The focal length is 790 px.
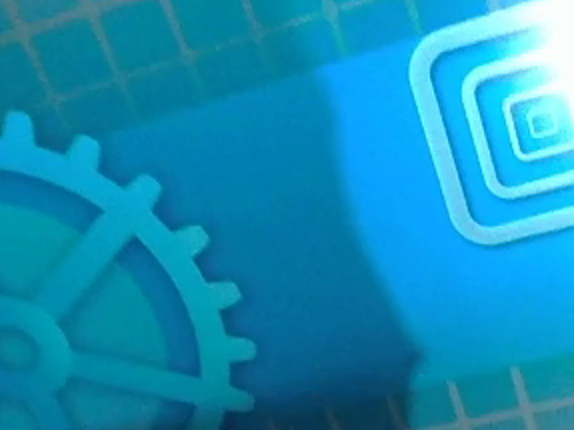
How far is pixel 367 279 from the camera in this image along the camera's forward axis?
424 mm

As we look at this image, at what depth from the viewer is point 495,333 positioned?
420mm

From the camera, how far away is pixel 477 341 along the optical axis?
0.424 m

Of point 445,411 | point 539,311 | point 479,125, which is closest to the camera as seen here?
point 479,125

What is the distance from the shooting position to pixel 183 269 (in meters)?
0.443

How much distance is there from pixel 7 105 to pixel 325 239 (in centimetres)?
17.6

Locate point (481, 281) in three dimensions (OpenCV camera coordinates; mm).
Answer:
(104, 35, 411)

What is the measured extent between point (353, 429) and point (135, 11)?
0.850 feet

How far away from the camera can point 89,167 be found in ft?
1.413

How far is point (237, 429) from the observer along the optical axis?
475 mm

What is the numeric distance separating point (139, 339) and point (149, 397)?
40 millimetres

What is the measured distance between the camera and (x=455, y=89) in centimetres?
37.8

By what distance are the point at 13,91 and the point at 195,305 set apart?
0.474 ft

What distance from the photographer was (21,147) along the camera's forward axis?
43.3cm

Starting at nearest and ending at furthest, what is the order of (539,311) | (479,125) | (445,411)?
(479,125) → (539,311) → (445,411)

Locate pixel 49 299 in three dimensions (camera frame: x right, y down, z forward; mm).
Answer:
(-134, 49, 465)

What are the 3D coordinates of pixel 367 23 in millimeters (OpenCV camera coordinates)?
(39, -91, 376)

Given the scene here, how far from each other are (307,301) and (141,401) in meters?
0.126

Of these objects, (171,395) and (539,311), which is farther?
(171,395)

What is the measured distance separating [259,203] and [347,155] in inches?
2.14

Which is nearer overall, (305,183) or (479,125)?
(479,125)

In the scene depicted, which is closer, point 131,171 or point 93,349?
point 131,171

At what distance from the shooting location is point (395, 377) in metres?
0.442
